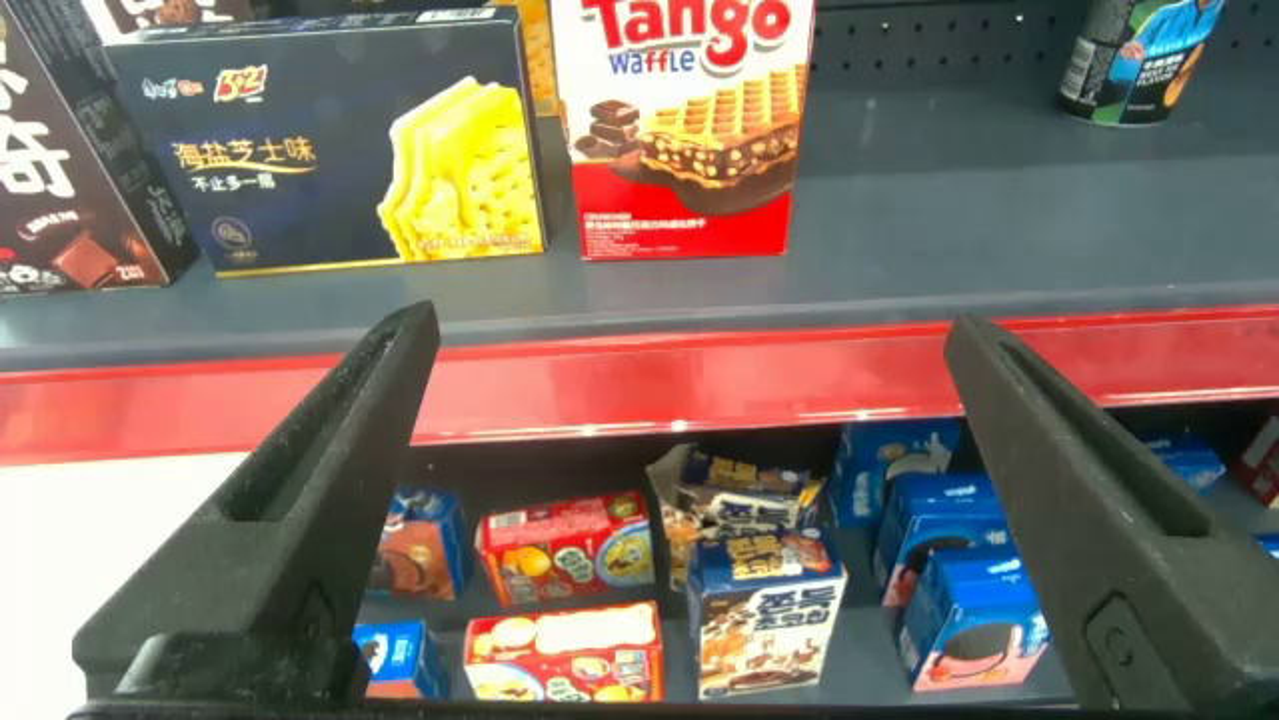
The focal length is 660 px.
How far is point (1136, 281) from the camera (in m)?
0.25
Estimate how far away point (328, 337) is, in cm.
24.6
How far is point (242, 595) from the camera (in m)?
0.07
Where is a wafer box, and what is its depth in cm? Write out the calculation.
Pixel: (688, 123)
Opposite edges: (566, 130), (802, 130)
Size in the image = 802 − 566 = 236 px
Real size ≈ 9.1 cm
Depth = focal length × real size ÷ size in the image = 660 × 9.1 ÷ 236 = 25.4 cm
